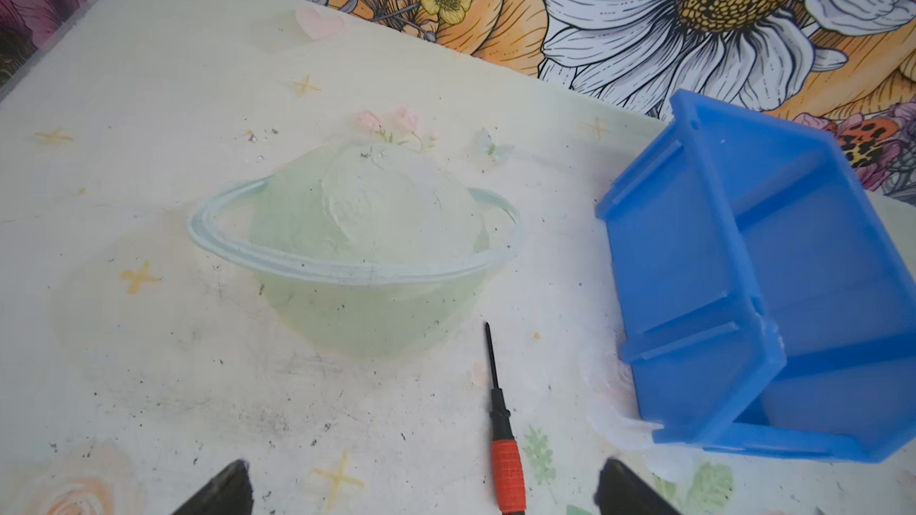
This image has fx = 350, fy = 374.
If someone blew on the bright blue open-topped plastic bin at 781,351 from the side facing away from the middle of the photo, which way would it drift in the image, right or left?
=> Left.
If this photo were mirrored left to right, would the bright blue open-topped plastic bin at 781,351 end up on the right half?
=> No.
